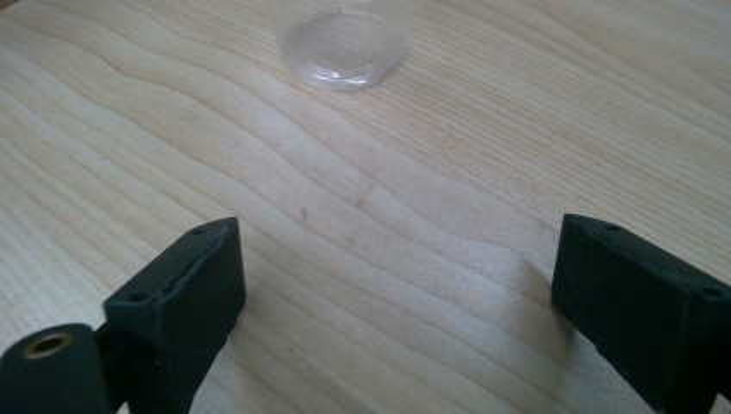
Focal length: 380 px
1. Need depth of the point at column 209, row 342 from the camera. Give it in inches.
2.7 in
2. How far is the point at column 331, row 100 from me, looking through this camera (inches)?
5.2 in
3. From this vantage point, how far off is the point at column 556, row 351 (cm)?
9.3 cm
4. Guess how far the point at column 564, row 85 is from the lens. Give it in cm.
13.8 cm
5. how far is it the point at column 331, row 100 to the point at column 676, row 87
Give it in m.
0.127 m
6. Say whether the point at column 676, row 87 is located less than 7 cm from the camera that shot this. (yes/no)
No
